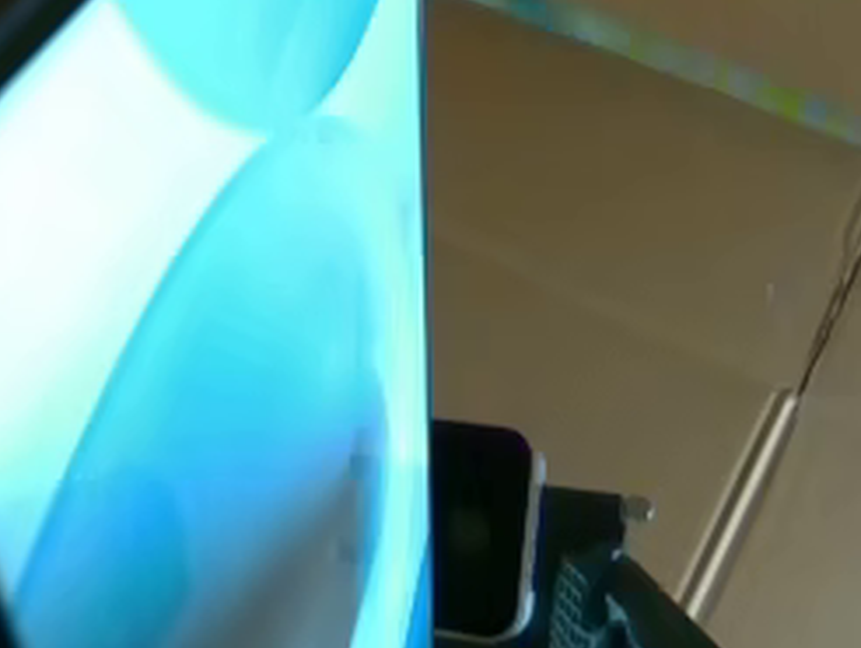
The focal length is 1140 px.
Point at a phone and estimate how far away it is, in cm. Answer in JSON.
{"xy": [488, 471], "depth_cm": 23.1}
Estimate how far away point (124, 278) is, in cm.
4.7
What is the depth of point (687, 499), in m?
0.910
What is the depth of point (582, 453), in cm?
93.8
